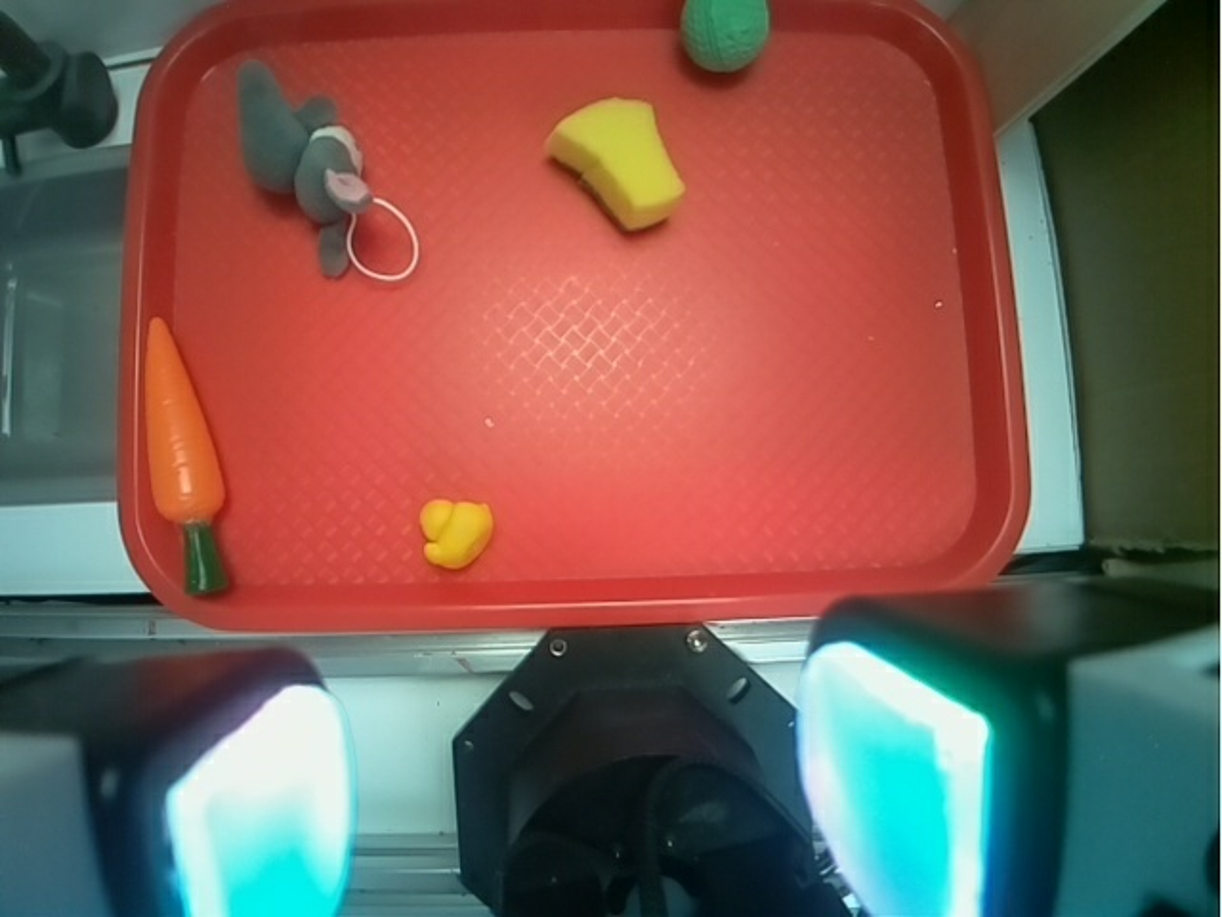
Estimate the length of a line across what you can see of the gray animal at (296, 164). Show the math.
Physical span ≈ 4.4 cm
Opposite edges: (266, 188), (345, 128)
Span in the image = √((345 - 266)² + (188 - 128)²) = 99 px
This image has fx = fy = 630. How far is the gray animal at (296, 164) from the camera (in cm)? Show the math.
Distance = focal length × physical span / span in the image = 630 × 4.4 / 99 = 28.0 cm
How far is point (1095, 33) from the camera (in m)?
0.217
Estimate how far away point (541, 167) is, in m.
0.294
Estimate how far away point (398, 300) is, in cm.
28.9
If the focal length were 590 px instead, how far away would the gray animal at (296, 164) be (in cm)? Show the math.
Distance = focal length × physical span / span in the image = 590 × 4.4 / 99 = 26.2 cm
